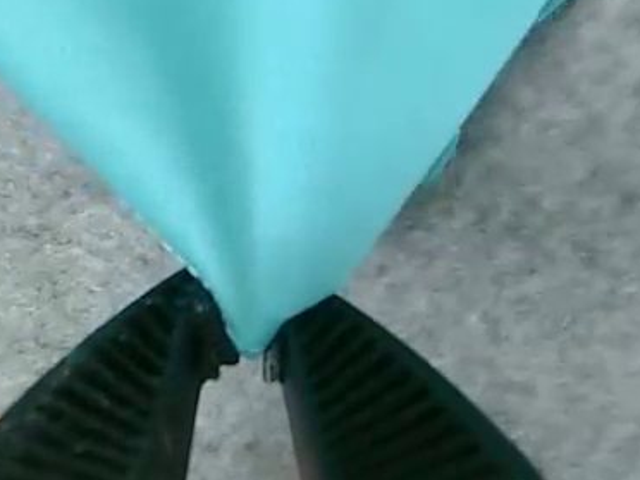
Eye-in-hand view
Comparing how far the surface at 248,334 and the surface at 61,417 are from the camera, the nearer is the surface at 61,417.
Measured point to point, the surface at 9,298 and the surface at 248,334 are 0.076 metres apart.
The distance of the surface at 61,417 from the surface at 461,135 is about 0.090 metres.
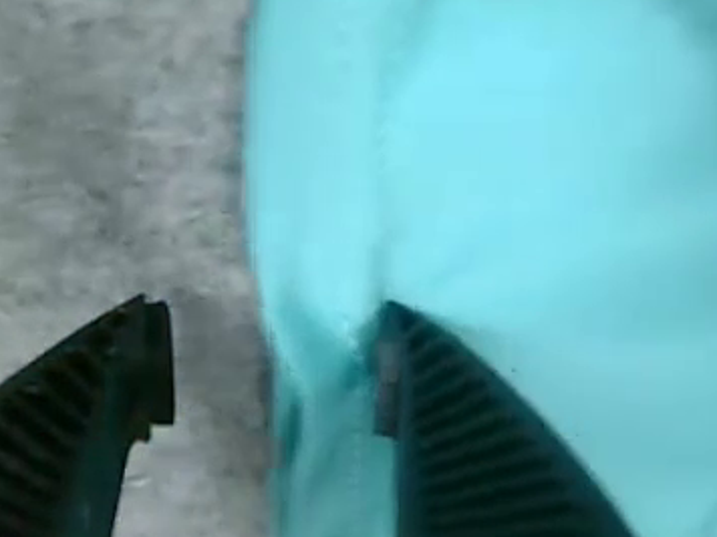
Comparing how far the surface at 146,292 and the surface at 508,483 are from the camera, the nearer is the surface at 508,483.
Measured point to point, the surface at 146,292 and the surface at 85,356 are 0.014 metres apart.
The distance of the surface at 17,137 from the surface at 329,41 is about 0.040 metres.
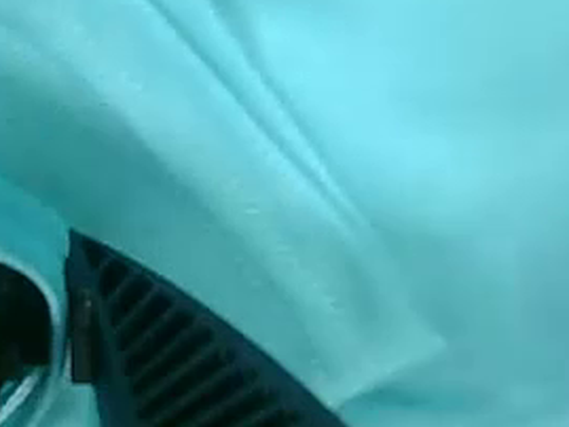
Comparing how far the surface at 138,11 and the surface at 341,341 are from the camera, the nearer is the surface at 138,11.
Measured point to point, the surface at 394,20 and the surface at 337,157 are 0.022 metres apart.
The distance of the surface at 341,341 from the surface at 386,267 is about 0.015 metres.
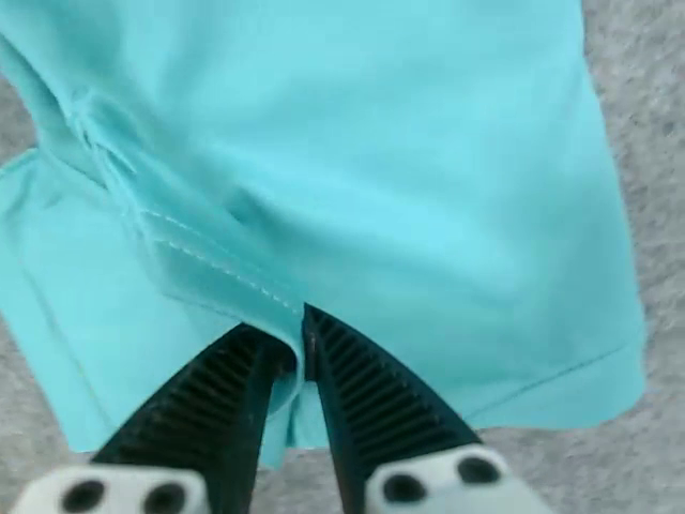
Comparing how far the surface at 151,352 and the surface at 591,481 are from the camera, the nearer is the surface at 151,352.
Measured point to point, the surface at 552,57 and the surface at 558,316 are 0.080 metres apart.
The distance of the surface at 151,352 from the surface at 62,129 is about 0.079 metres.
